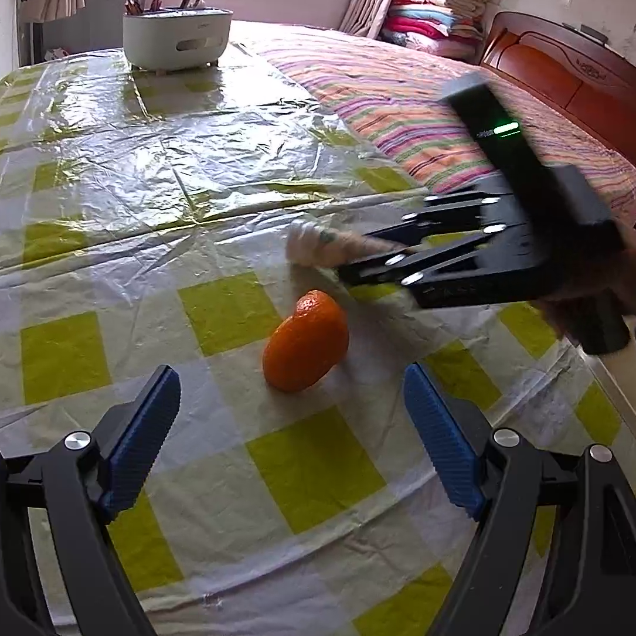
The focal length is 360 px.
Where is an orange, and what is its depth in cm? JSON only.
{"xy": [305, 341], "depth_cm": 18.4}
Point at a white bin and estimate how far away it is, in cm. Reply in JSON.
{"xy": [177, 35], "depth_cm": 50.3}
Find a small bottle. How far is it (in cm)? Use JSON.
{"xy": [321, 244], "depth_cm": 24.2}
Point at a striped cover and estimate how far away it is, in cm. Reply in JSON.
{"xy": [409, 108], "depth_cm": 60.6}
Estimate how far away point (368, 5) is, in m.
2.231
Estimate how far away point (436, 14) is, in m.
1.943
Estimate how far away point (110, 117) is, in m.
0.402
